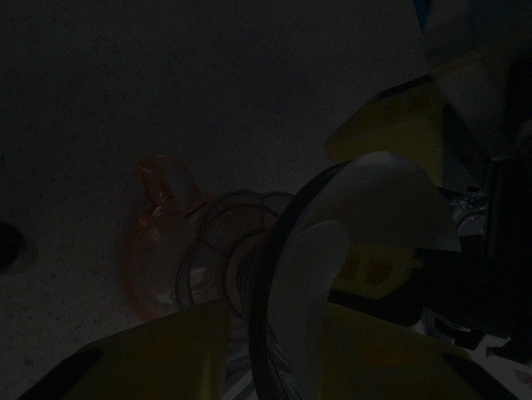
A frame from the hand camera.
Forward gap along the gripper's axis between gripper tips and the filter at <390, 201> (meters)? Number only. 0.044
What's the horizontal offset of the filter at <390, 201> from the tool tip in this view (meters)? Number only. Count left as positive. -0.046
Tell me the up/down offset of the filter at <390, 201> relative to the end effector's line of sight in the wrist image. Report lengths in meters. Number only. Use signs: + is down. -0.016
